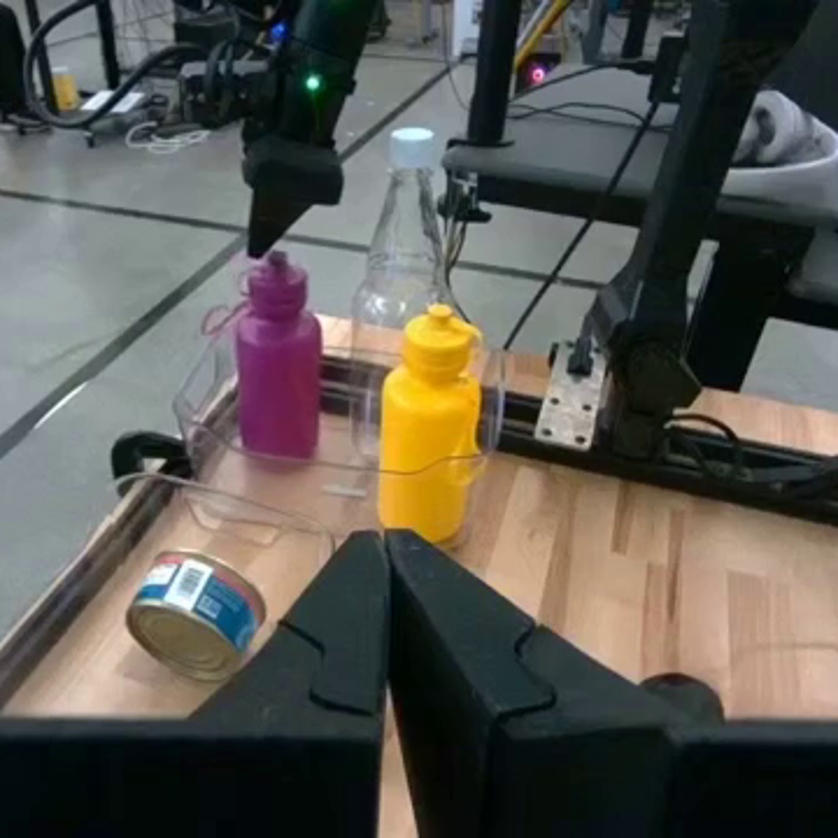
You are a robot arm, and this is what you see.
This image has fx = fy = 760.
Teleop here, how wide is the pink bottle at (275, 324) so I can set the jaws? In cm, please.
About 7.0 centimetres.
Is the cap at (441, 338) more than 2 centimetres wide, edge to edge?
Yes.
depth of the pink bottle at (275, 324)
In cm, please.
About 61.1 centimetres.
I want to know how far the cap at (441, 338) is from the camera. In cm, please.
About 51.6 centimetres.
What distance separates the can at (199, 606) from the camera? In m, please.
About 0.461 metres.
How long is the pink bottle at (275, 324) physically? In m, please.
About 0.176 metres.
